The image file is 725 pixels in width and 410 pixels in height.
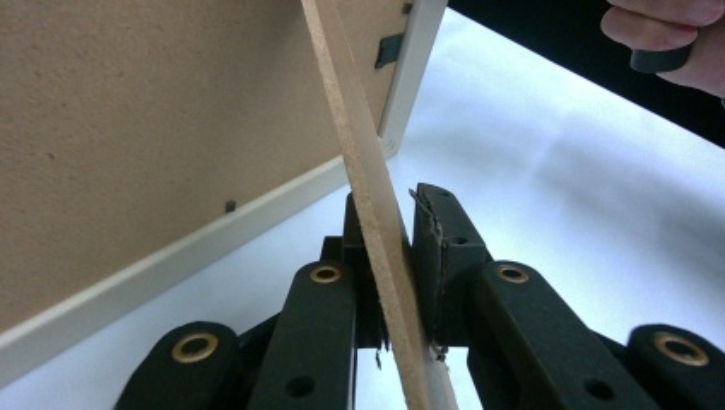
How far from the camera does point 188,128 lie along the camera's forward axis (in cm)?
13.2

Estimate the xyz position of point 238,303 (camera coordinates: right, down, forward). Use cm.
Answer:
(-5.6, 4.5, 16.8)

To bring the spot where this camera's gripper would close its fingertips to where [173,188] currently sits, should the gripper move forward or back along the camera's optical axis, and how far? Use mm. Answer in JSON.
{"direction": "forward", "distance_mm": 30}

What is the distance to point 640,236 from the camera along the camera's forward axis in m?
0.259

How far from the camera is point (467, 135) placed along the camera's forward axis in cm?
28.6

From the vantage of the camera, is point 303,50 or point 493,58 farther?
point 493,58

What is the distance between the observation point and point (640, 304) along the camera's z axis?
22.2 centimetres

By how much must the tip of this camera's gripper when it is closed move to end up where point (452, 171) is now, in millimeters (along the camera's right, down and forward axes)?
(52, -29, 143)

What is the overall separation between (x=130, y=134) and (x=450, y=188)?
184 mm

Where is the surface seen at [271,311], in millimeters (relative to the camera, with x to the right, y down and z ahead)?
(-41, 49, 170)

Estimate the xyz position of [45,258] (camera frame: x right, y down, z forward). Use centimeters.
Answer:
(-10.5, 1.8, 12.2)

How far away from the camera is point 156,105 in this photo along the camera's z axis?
0.388 feet

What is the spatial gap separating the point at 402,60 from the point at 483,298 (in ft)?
0.519

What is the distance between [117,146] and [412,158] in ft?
0.590

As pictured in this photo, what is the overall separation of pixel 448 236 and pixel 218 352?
4.9cm

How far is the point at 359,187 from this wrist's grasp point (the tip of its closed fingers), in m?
0.041

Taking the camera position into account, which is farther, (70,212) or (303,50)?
(303,50)

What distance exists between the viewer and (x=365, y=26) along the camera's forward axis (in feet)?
0.537

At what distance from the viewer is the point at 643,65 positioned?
192 mm

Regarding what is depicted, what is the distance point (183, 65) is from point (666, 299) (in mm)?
290

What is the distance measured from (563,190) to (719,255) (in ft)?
0.394

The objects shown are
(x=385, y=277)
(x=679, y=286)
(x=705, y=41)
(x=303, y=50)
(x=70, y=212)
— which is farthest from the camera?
(x=679, y=286)

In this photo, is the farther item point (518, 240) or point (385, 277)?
point (518, 240)

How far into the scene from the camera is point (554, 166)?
287mm

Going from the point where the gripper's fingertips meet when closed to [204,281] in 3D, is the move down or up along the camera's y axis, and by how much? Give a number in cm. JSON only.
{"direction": "down", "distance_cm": 2.9}

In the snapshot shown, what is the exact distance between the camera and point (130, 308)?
156 mm

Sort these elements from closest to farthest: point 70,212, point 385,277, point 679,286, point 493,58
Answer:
1. point 385,277
2. point 70,212
3. point 679,286
4. point 493,58
